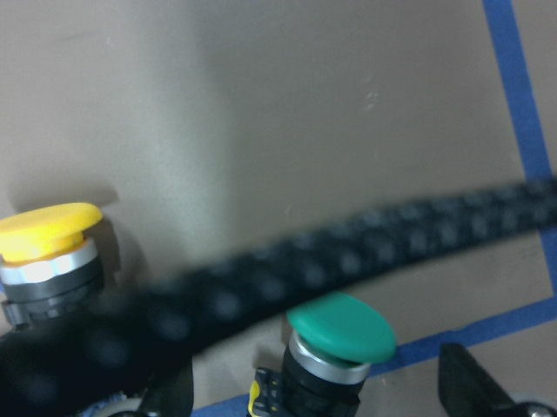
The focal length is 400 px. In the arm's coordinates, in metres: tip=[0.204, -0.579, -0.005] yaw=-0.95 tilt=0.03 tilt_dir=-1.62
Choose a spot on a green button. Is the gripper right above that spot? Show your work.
Green button: pixel (339, 325)
Going straight down, the gripper lands at: (312, 354)
Gap right in the image ≈ 0.008 m
Gap up in the image ≈ 0.020 m
Image right, in the arm's axes = (cos(yaw), sin(yaw)) = (cos(-0.95), sin(-0.95)) = (0.582, -0.813)
Image up, in the arm's axes = (-sin(yaw), cos(yaw)) = (0.813, 0.582)
Move = gap right × image right + gap up × image up = 0.008 × (0.582, -0.813) + 0.020 × (0.813, 0.582) = (0.021, 0.005) m
New position = tip + move = (0.204, -0.579) + (0.021, 0.005) = (0.225, -0.574) m
Distance to move = √(0.021² + 0.005²) = 0.022 m
Lined up (within 0.02 m)? 0.022 ≥ 0.02, so no
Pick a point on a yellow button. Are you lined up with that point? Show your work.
Yellow button: pixel (43, 234)
Going straight down, the gripper lands at: (312, 354)
Gap right in the image ≈ -0.086 m
Gap up in the image ≈ 0.055 m
Image right, in the arm's axes = (cos(yaw), sin(yaw)) = (cos(-0.95), sin(-0.95)) = (0.582, -0.813)
Image up, in the arm's axes = (-sin(yaw), cos(yaw)) = (0.813, 0.582)
Move = gap right × image right + gap up × image up = -0.086 × (0.582, -0.813) + 0.055 × (0.813, 0.582) = (-0.005, 0.102) m
New position = tip + move = (0.204, -0.579) + (-0.005, 0.102) = (0.199, -0.477) m
Distance to move = √((-0.005)² + 0.102²) = 0.102 m
Lined up (within 0.02 m)? 0.102 ≥ 0.02, so no
